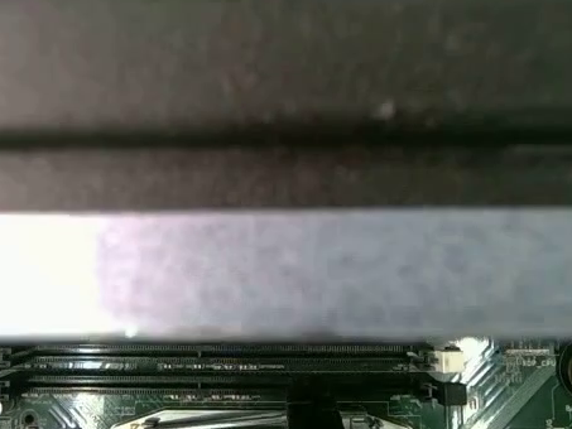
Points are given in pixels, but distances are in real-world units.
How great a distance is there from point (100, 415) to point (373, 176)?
6.80 inches

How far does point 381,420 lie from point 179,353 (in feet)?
0.233

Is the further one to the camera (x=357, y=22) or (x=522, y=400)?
(x=522, y=400)

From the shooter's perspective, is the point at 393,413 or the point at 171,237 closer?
the point at 171,237

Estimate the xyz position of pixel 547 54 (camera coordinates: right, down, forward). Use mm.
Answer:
(13, -8, 25)

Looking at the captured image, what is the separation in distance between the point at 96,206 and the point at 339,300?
0.014m

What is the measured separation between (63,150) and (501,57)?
0.023 m

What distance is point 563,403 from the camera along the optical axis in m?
0.168

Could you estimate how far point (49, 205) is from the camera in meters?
0.026

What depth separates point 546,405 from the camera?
0.552 feet

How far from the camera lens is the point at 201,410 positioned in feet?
0.550

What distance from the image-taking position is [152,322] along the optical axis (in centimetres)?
2.6

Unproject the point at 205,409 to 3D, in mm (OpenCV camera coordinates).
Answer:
(-27, 66, 168)

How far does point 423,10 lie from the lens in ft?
0.082

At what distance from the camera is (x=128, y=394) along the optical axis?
169mm

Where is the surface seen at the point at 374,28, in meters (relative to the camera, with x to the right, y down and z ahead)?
(0.004, -0.009, 0.025)

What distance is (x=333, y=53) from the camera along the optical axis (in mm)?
26

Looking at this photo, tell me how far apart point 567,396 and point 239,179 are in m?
0.184

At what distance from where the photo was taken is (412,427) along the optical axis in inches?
6.60

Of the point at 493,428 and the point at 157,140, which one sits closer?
the point at 157,140
